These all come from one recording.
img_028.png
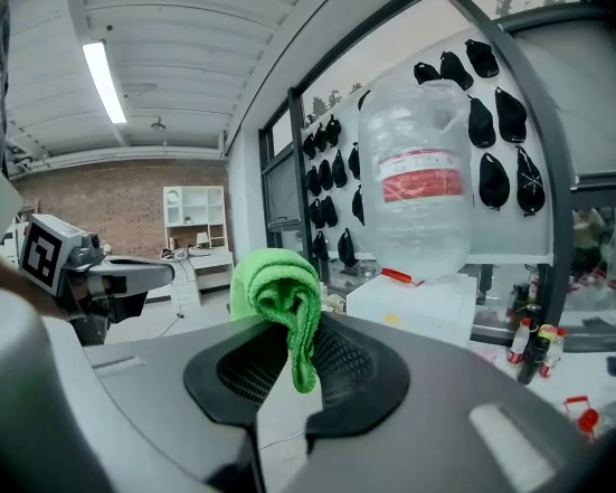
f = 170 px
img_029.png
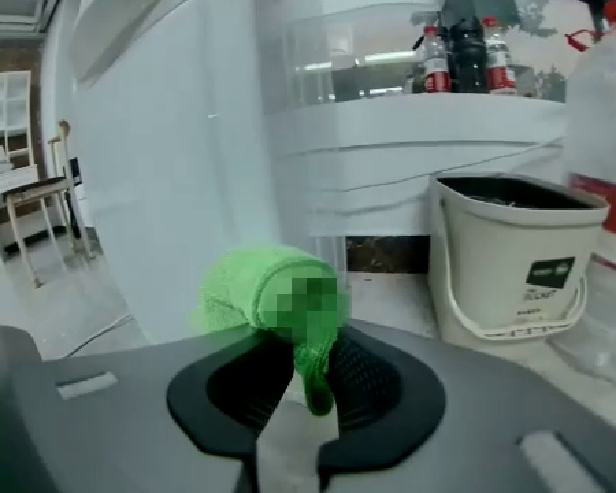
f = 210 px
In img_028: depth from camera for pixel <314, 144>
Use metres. Approx. 1.34 metres
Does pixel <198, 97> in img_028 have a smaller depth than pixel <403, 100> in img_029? No
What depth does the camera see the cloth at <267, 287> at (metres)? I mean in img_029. Approx. 0.09 metres
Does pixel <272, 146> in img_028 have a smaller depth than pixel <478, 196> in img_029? No
